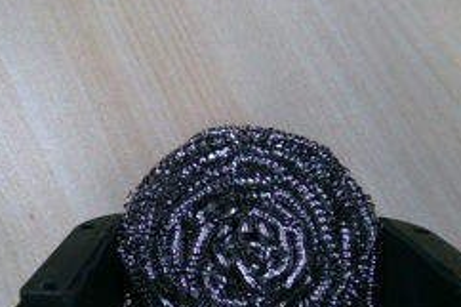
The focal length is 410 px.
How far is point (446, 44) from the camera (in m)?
0.122
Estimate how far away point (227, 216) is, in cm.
7.6
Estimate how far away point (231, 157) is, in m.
0.077
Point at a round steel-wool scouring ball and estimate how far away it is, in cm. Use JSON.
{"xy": [250, 224], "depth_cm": 7.5}
